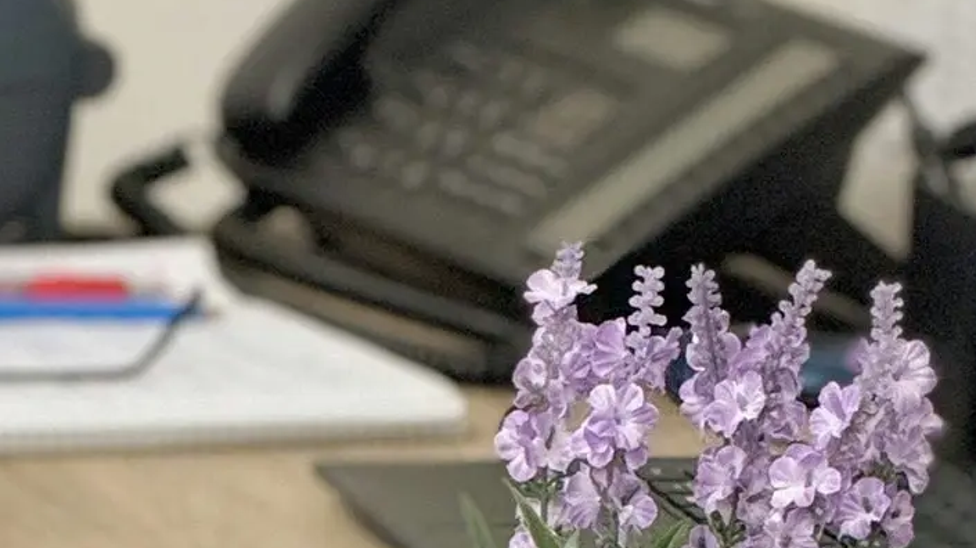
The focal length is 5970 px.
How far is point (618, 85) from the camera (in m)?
1.98
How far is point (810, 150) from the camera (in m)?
1.94
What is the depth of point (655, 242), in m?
1.91
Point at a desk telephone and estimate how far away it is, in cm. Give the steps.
Pixel: (532, 105)
Edge pixels: (119, 198), (918, 58)
Size in pixels = sqrt((918 - 119)^2 + (198 - 58)^2) = 811 px
Actual size ≈ 27.2 cm
Depth = focal length * actual size / size in pixels = 5970 * 27.2 / 811 = 200.2 cm
